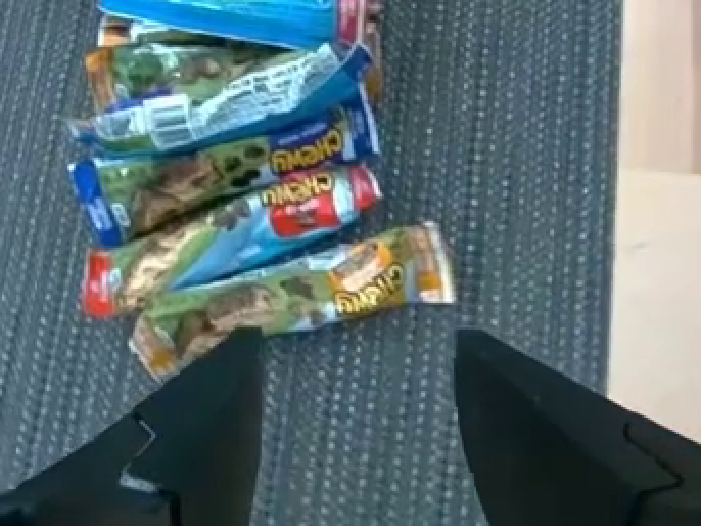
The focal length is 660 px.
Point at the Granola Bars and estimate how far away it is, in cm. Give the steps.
Pixel: (291, 295)
Edges: (132, 341), (448, 258)
Size in the image = √((448 - 132)² + (341 - 258)²) = 327 px
Real size ≈ 13.6 cm
Depth = focal length · real size / size in the image = 660 · 13.6 / 327 = 27.4 cm
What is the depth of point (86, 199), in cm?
29.4
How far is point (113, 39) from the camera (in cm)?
29.9
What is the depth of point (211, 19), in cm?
28.5
